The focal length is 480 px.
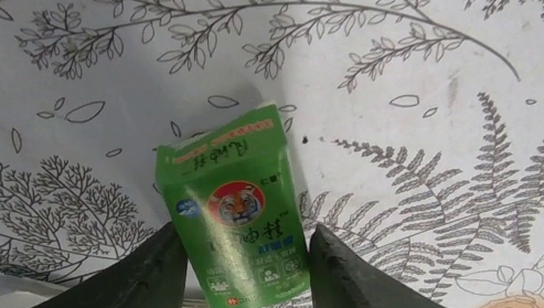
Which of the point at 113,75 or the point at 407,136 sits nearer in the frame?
the point at 113,75

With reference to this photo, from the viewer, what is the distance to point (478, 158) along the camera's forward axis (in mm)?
152

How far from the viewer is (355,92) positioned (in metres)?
0.13

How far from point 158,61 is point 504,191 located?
0.397 feet

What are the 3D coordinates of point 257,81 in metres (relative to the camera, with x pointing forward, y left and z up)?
(0.126, 0.004, 0.019)

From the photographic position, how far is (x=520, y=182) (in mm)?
161

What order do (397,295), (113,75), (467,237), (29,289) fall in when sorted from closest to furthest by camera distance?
(397,295) → (113,75) → (29,289) → (467,237)

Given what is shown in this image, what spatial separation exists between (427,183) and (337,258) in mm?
59

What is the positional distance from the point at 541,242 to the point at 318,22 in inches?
4.95

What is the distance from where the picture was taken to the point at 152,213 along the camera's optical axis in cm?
14.5

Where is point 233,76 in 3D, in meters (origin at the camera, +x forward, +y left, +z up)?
(0.125, 0.010, 0.020)

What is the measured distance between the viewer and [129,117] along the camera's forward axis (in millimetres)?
126

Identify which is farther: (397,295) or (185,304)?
(185,304)

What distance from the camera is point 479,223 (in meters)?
0.17

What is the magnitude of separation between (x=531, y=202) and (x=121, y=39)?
5.66 inches

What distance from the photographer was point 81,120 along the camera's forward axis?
0.12m

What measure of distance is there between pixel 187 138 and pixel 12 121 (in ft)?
0.15

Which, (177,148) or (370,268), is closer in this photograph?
(370,268)

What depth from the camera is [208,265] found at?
13.1 cm

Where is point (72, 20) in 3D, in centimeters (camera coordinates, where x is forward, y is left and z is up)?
(11.1, 4.7, 3.1)

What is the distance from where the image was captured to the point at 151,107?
4.94 inches

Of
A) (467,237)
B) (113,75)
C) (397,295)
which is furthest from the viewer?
(467,237)

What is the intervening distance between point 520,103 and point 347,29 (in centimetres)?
6.0
